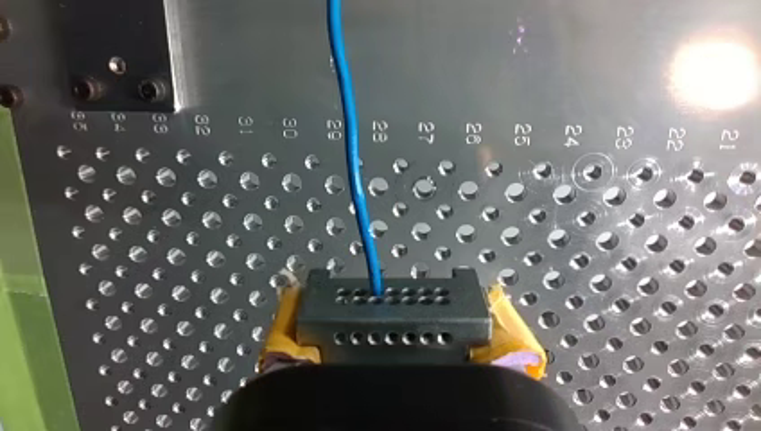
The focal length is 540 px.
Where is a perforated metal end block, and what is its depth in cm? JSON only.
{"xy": [419, 325], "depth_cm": 11.3}
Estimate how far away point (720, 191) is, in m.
0.222
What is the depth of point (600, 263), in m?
0.239
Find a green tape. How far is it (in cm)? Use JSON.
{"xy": [34, 394], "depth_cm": 31.0}
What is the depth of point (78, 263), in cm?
27.6
